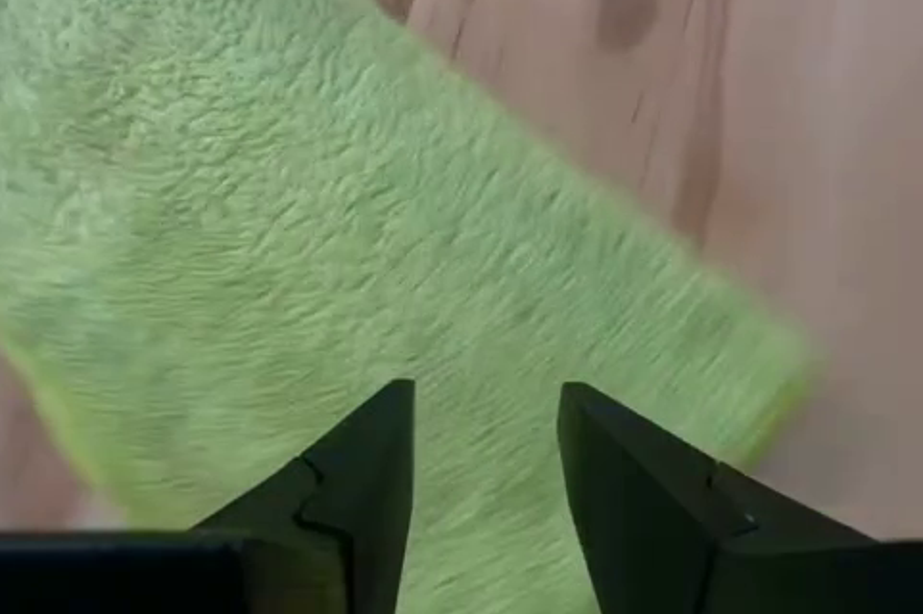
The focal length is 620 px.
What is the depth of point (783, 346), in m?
0.158
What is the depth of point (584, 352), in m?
0.157
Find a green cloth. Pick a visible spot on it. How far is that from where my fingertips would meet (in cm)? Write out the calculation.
Where the fingertips would meet: at (500, 414), depth ≈ 11.0 cm
Green cloth: at (242, 221), depth ≈ 16.2 cm
Ahead = object depth - fingertip depth = 16.2 - 11.0 = 5.2 cm
Right of the fingertips ≈ -6.2 cm
Down from the fingertips ≈ -4.1 cm
Total distance = √(ahead² + right² + down²) = √(5.2² + (-6.2)² + (-4.1)²) = 9.1 cm
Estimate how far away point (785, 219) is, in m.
0.166
